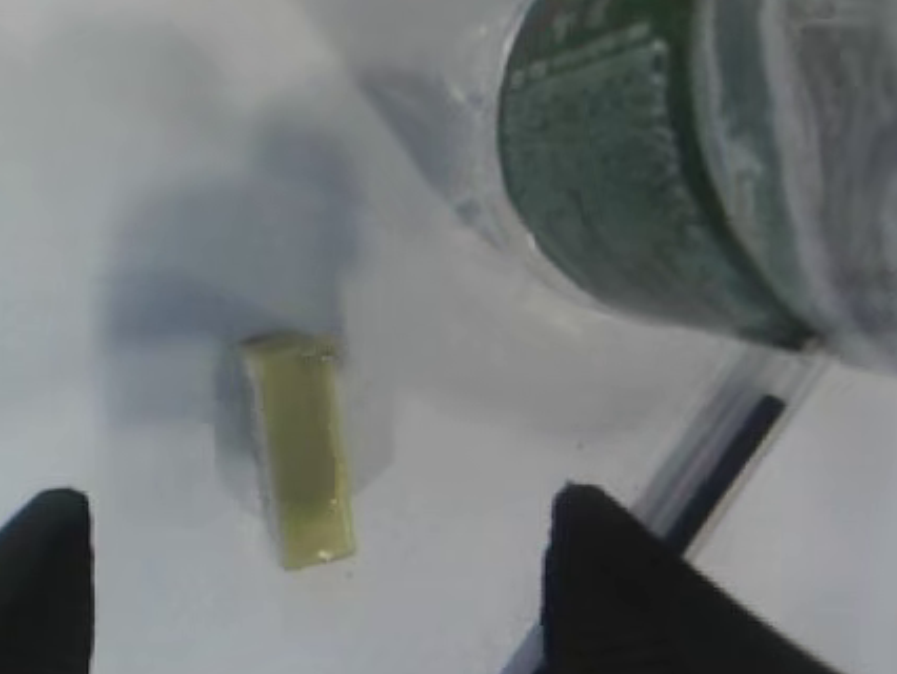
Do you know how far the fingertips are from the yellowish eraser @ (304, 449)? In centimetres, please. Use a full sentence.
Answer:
The straight-line distance between the gripper tips and the yellowish eraser @ (304, 449) is 3.0 centimetres.
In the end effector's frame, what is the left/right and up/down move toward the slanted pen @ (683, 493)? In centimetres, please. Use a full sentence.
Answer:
The alignment correction needed for the slanted pen @ (683, 493) in the gripper's frame is 6.3 centimetres right and 2.4 centimetres down.
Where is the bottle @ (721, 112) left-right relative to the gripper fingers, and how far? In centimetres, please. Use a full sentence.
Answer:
I need to move sideways to line up with the bottle @ (721, 112), and the move is 3.3 centimetres right.
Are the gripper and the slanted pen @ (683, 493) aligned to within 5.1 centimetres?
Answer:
no
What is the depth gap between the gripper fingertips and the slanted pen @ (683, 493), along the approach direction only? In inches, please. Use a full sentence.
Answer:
The approach depth from the fingertips to the slanted pen @ (683, 493) is about 2.1 inches.
